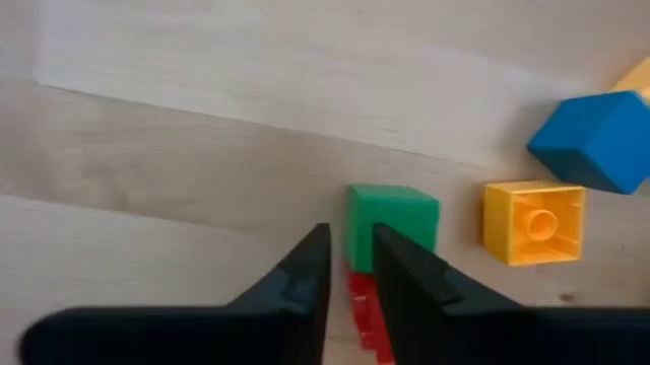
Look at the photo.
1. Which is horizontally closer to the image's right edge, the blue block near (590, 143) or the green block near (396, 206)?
the blue block
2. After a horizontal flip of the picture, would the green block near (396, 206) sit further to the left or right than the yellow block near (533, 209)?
right
